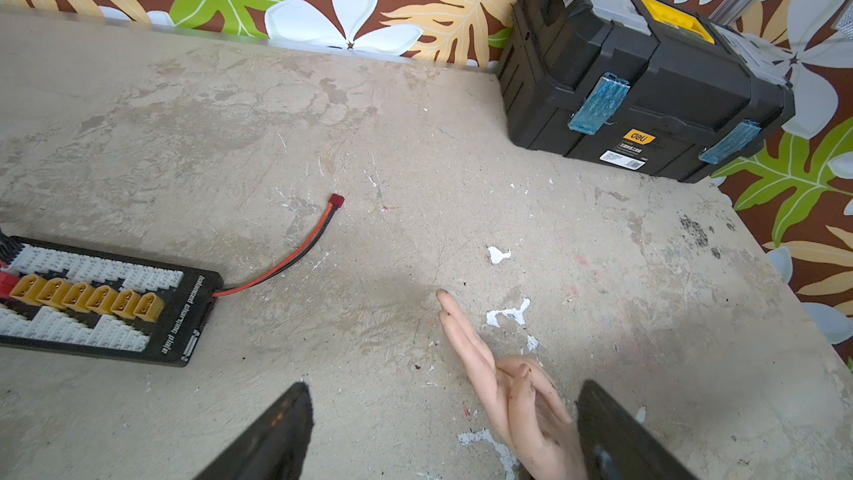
The camera is separated from the black-and-white charging board near x=98, y=305 by 8.9 inches.
For the fingers to line up with the black-and-white charging board near x=98, y=305, the hand should shift 9.8 inches to the left.
